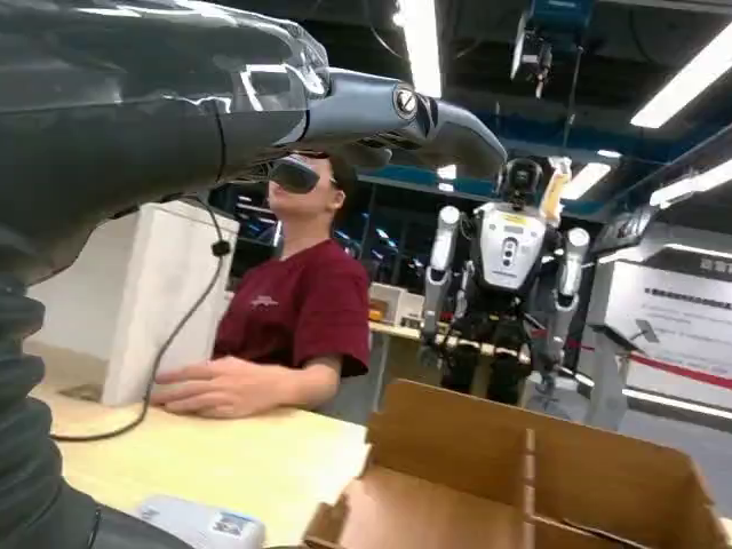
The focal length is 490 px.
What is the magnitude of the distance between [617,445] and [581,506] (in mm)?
46

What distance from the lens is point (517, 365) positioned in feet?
6.82

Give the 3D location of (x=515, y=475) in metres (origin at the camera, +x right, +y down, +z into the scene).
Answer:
(0.096, 0.130, 0.312)

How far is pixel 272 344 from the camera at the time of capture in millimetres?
947

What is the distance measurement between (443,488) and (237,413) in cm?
35.8

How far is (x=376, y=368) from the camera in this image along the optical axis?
2.80 metres

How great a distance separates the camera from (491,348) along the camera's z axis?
212.2 centimetres

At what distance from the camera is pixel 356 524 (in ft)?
0.90

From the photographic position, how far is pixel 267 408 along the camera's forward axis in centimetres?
66.6

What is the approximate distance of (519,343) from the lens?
6.756 ft

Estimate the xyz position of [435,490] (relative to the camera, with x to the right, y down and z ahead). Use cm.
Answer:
(4.5, 14.1, 31.7)

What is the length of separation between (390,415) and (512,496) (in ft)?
0.31

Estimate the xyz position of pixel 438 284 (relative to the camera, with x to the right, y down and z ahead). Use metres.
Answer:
(0.312, 0.042, 2.101)

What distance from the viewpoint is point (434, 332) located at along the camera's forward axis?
7.109 feet

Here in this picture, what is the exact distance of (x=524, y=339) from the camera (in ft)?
6.75
